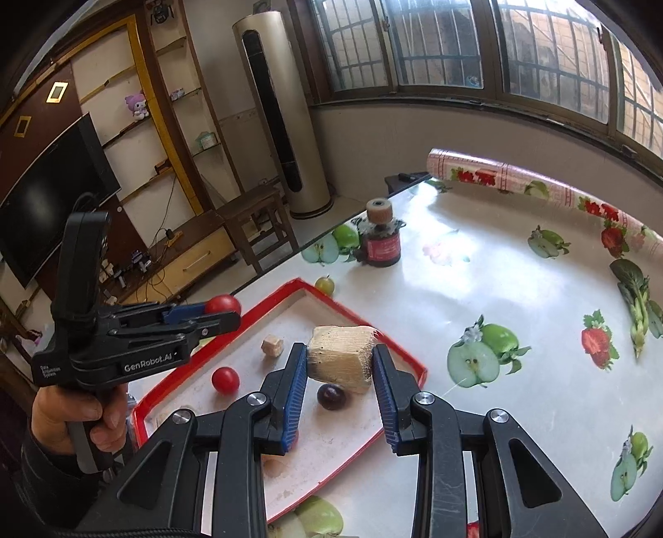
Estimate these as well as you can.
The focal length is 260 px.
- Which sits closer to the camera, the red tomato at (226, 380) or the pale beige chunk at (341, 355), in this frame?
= pale beige chunk
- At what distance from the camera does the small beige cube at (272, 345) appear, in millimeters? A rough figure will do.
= 267
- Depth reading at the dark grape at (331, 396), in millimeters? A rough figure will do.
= 215
